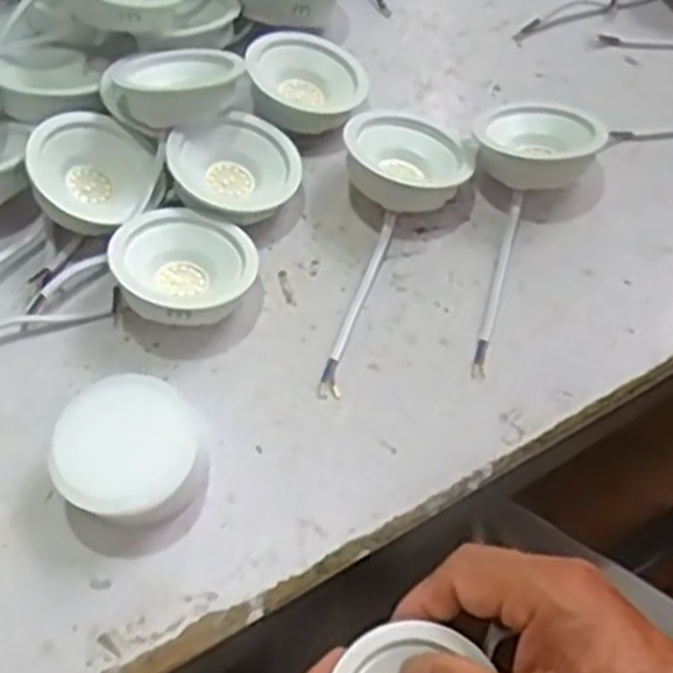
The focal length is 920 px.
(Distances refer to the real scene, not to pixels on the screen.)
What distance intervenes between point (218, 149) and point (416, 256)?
12.5 cm

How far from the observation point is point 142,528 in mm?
410

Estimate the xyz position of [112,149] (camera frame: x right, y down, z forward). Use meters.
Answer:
(-0.122, -0.102, 0.500)

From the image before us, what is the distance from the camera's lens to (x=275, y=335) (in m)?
0.461

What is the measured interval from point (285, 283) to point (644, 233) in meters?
0.195

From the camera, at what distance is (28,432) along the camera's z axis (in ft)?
1.436

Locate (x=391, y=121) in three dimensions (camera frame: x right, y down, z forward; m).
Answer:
(0.031, -0.120, 0.507)

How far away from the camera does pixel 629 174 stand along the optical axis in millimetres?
513

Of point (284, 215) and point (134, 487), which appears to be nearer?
point (134, 487)

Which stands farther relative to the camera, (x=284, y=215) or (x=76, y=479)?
(x=284, y=215)

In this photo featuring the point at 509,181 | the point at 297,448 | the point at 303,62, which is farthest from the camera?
the point at 303,62

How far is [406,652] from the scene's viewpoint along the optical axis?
1.178ft

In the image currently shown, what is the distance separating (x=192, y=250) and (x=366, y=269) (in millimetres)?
90

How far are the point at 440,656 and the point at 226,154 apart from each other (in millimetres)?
288

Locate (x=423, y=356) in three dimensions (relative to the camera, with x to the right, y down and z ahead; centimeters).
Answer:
(4.3, 1.0, 45.2)

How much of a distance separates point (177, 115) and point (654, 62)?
296 mm

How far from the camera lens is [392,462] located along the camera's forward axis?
16.63 inches

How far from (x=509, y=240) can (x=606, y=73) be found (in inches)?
6.14

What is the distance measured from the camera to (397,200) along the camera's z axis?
18.79 inches

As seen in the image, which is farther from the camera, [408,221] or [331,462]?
[408,221]

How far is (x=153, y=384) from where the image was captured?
1.351 ft

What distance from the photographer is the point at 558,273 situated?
0.477m

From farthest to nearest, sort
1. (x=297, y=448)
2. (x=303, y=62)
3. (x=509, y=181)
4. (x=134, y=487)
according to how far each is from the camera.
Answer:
(x=303, y=62), (x=509, y=181), (x=297, y=448), (x=134, y=487)
